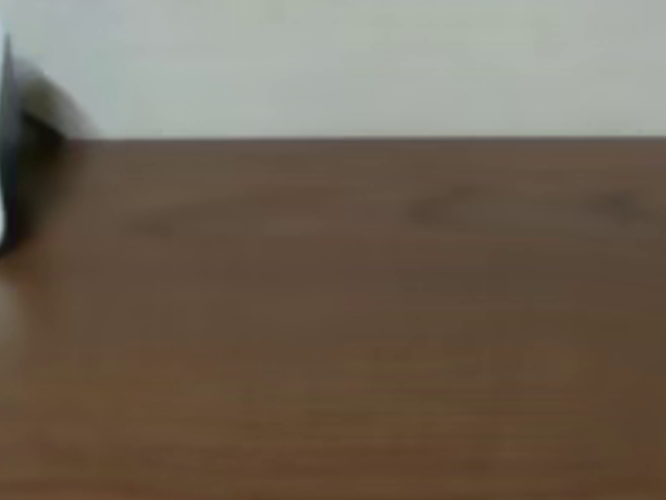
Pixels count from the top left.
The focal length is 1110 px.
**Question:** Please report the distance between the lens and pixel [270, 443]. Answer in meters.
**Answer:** 0.392 m

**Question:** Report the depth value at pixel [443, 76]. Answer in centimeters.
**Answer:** 60.8 cm

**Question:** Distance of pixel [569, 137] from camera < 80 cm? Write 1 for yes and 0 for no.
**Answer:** 1

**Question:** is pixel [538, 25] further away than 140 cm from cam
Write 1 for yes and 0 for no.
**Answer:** 0

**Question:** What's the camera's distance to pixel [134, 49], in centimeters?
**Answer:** 61.1 cm

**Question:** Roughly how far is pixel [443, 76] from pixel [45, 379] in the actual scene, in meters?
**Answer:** 0.286 m

